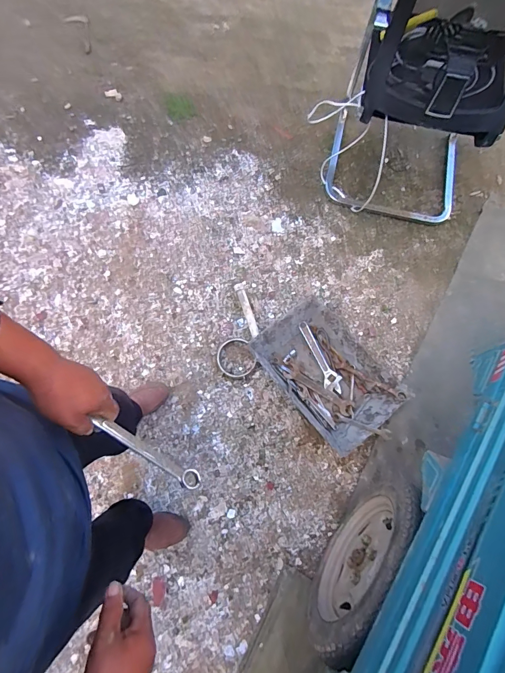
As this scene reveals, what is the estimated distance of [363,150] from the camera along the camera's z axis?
1569 millimetres

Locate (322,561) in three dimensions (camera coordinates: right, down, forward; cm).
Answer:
(20.0, 64.0, 100.7)

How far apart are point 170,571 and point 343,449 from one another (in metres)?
0.635

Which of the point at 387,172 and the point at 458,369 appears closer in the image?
the point at 458,369

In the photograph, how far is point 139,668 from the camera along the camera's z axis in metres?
0.378

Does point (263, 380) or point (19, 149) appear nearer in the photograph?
point (263, 380)

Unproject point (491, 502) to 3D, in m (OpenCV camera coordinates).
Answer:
(0.383, 0.266, 0.568)

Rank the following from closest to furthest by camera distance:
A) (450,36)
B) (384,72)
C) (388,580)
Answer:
(388,580) → (450,36) → (384,72)

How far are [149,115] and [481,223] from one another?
1.515m

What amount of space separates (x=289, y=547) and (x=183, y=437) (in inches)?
18.43

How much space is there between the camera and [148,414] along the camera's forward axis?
1202 millimetres

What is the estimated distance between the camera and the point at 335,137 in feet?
5.079

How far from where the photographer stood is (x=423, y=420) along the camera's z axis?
1.218 metres

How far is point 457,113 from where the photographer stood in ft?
3.520

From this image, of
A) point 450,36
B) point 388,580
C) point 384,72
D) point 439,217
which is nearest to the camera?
point 388,580

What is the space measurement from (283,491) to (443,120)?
4.123 feet

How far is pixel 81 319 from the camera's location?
4.336 ft

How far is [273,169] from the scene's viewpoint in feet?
4.986

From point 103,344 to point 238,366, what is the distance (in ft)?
1.636

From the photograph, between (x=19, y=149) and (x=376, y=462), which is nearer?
(x=376, y=462)

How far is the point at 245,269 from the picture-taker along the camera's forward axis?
139.2cm

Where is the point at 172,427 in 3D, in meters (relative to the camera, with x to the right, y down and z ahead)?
(-0.270, 0.308, 1.199)

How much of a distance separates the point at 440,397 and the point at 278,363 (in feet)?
1.876
